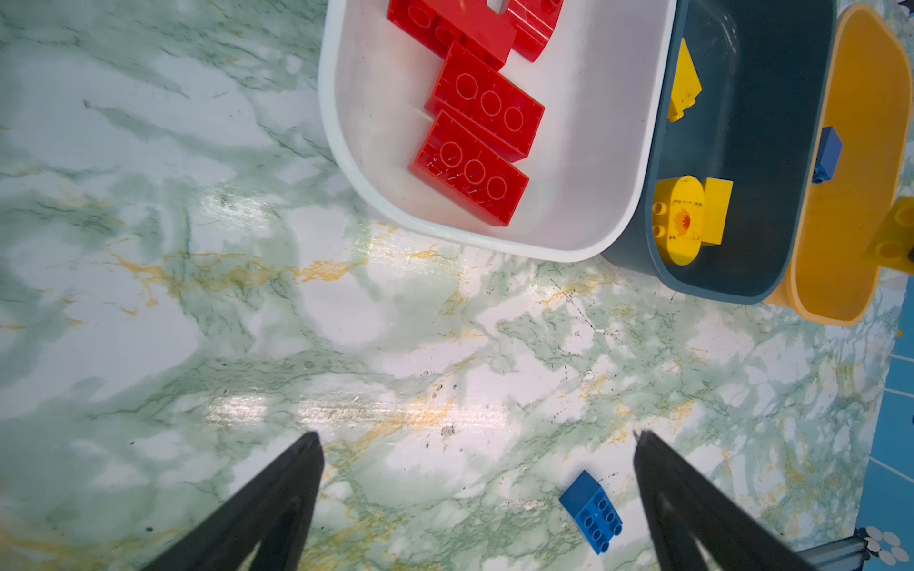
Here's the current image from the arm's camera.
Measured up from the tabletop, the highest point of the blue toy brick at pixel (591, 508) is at 0.9 inches.
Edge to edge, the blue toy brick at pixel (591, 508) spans 1.2 inches.
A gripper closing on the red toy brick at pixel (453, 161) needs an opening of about 1.4 inches.
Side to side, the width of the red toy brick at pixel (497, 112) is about 1.4 inches.
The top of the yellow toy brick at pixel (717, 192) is 1.5 inches above the tabletop.
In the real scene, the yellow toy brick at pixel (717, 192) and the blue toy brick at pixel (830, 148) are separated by 7.0 inches, point to point.
